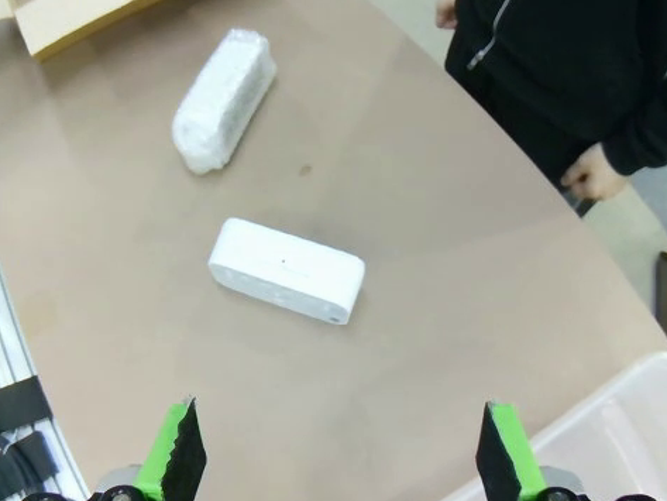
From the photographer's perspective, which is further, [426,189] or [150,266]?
[426,189]

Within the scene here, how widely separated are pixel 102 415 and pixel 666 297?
1.736 metres

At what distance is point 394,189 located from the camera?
556mm

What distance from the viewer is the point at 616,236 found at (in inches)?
62.70

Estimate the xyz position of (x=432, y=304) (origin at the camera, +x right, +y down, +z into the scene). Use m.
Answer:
(0.098, 0.053, 0.501)

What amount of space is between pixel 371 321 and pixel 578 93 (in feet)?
1.322

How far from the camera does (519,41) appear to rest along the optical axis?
1.986 feet

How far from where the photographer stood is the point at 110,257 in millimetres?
507

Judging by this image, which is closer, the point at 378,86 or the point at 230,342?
the point at 230,342

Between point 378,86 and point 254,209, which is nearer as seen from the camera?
point 254,209

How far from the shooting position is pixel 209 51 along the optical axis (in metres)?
0.639

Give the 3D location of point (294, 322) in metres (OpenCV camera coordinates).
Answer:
(-0.038, 0.069, 0.488)

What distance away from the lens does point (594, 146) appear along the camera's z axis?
0.672 meters

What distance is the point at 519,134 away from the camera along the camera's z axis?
2.386 ft

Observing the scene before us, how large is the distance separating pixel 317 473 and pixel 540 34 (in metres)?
0.565

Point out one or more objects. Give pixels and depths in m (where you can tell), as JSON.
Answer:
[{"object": "clear plastic tub", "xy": [595, 497]}, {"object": "unwrapped clock", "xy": [284, 267], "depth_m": 0.434}]

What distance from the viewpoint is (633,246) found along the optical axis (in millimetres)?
1582

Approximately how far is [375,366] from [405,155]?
0.800 ft
